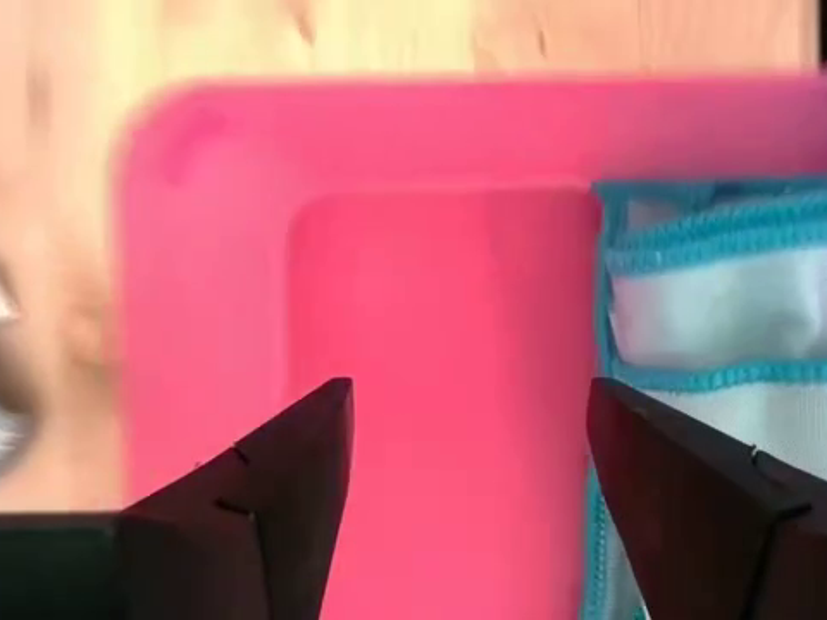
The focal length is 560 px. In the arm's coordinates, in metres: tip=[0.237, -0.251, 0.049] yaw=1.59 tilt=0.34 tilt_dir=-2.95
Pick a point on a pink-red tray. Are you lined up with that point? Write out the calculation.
Pink-red tray: at (429, 345)
Where the gripper would land: (462, 373)
Error right in the image ~ -0.010 m
Error up in the image ~ 0.009 m
Image right, in the arm's axes = (cos(yaw), sin(yaw)) = (cos(1.59), sin(1.59)) = (-0.019, 1.000)
Image up, in the arm's axes = (-sin(yaw), cos(yaw)) = (-1.000, -0.019)
Move = error right * image right + error up * image up = -0.010 * (-0.019, 1.000) + 0.009 * (-1.000, -0.019) = (-0.009, -0.010) m
Target = tip + move = (0.237, -0.251) + (-0.009, -0.010) = (0.228, -0.261) m
Distance to move = sqrt((-0.009)**2 + (-0.010)**2) = 0.013 m
Lined up (within 0.02 m)? 0.013 < 0.02, so yes
